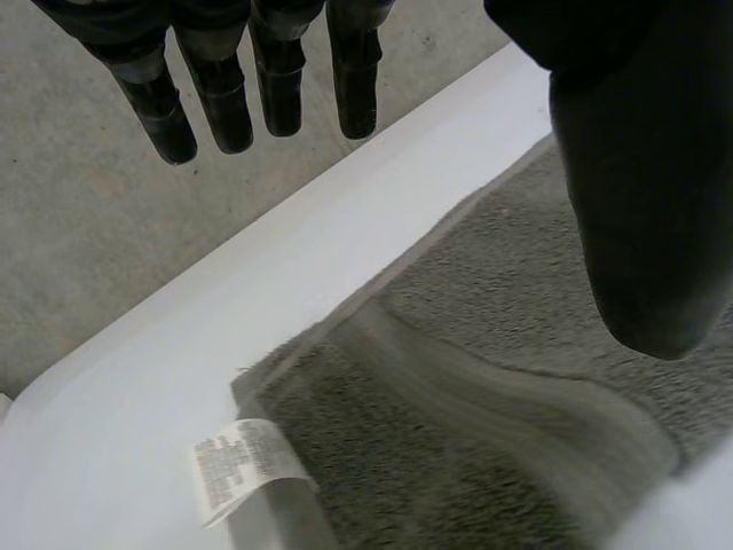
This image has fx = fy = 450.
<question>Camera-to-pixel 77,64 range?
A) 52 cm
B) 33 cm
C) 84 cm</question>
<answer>A) 52 cm</answer>
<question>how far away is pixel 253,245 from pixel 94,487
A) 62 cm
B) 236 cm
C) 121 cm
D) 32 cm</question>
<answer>D) 32 cm</answer>
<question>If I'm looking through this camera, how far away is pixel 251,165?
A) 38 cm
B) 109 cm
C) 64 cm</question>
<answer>C) 64 cm</answer>
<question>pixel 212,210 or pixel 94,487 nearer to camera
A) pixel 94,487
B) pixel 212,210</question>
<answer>A) pixel 94,487</answer>
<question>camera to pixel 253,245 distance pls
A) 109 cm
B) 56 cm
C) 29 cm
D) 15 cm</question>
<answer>B) 56 cm</answer>
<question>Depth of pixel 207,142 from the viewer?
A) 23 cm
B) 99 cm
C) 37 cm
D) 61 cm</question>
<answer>D) 61 cm</answer>
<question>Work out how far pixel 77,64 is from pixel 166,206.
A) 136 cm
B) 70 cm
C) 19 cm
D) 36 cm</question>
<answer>C) 19 cm</answer>
